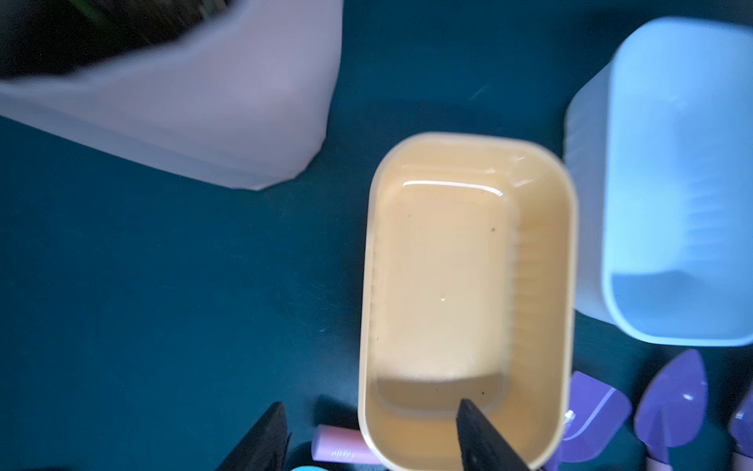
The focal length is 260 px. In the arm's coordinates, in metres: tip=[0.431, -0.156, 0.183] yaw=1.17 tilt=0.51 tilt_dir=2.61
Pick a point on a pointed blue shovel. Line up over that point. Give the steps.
Pointed blue shovel: at (670, 414)
Spot straight below the gripper: (363, 325)
Offset right in the picture ≈ 0.323 m
Offset up in the picture ≈ -0.107 m
Picture right, in the arm's axes = (cos(yaw), sin(yaw)) = (cos(1.17), sin(1.17)) = (0.390, 0.921)
Picture up, in the arm's axes = (-sin(yaw), cos(yaw)) = (-0.921, 0.390)
Move = offset right · picture right + offset up · picture up = 0.323 · (0.390, 0.921) + (-0.107) · (-0.921, 0.390) = (0.225, 0.256) m
Goal = tip + move = (0.431, -0.156) + (0.225, 0.256) = (0.656, 0.100) m
Length of the move = √(0.225² + 0.256²) = 0.341 m
Lined up to begin with (within 0.02 m)? 0.341 ≥ 0.02, so no
